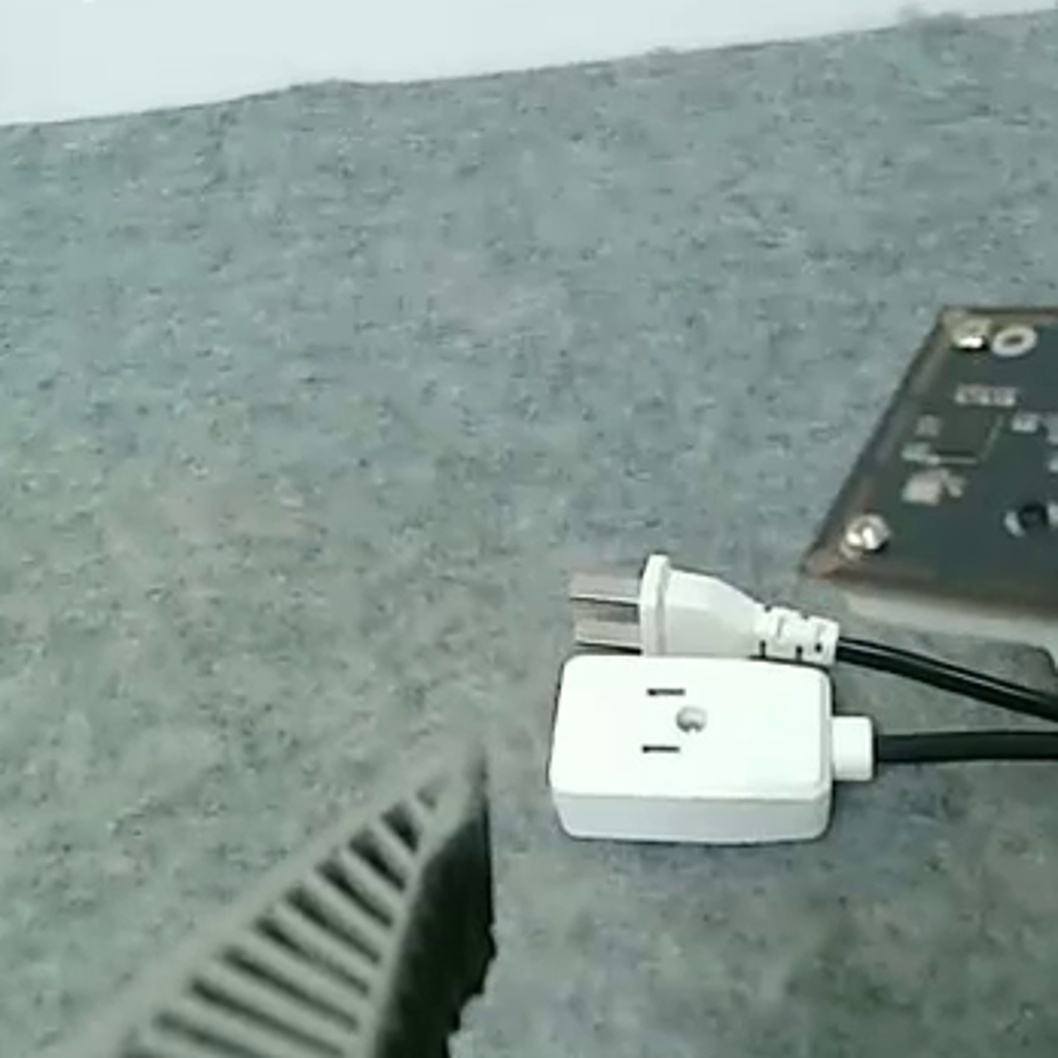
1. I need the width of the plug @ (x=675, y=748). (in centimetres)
3.3cm
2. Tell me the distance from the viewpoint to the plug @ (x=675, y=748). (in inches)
9.6in
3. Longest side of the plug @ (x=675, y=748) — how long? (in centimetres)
5.6cm
